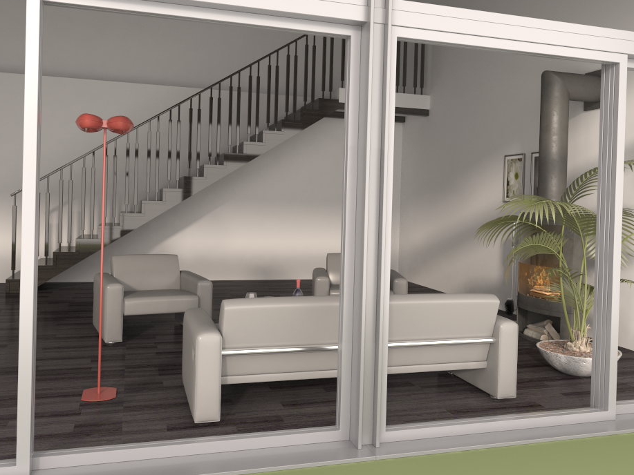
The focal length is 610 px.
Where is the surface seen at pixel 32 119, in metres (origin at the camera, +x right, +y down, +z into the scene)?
(-1.25, -0.52, 2.70)

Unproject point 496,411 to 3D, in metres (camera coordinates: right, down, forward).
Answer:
(1.13, 1.09, 3.89)

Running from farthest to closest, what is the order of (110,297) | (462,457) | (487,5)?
(487,5) → (110,297) → (462,457)

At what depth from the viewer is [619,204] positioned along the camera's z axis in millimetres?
3637

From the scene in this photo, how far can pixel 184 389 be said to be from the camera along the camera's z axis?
402 cm

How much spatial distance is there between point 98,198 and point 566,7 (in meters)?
6.78

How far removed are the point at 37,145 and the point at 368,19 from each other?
1703mm

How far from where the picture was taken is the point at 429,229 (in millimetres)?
9495

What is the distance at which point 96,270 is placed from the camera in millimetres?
9207

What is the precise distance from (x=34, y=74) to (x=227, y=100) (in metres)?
7.05

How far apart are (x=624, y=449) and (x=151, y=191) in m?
7.55

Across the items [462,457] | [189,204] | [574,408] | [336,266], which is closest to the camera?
[462,457]

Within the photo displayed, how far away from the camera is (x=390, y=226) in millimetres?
3220

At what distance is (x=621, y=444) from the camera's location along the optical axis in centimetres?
339

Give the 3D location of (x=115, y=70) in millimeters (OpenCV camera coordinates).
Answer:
(-3328, -2753, 10023)

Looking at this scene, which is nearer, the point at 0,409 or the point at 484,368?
the point at 0,409

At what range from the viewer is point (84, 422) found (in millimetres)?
3536

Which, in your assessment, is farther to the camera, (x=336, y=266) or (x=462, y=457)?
(x=336, y=266)

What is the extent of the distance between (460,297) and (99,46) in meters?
8.26

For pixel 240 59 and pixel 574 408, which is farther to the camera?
pixel 240 59

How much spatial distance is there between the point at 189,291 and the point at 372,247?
310 centimetres

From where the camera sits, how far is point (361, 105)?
3.18 metres

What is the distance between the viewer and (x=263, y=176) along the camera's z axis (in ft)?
32.3
